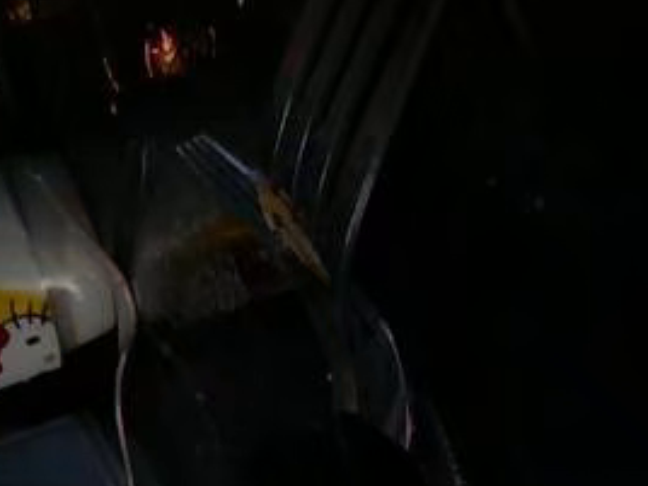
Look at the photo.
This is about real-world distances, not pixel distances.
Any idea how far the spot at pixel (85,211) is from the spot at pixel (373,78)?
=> 23.8cm.
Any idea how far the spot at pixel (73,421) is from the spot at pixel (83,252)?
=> 13.0cm.
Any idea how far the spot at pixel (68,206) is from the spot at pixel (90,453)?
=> 12.8cm.
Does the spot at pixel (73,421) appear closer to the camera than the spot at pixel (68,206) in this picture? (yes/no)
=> No.
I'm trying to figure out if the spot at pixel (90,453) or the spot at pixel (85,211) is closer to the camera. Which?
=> The spot at pixel (85,211).
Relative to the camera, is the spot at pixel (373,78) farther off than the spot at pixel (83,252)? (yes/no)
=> No.
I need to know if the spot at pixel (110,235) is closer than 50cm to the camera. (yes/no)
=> Yes.
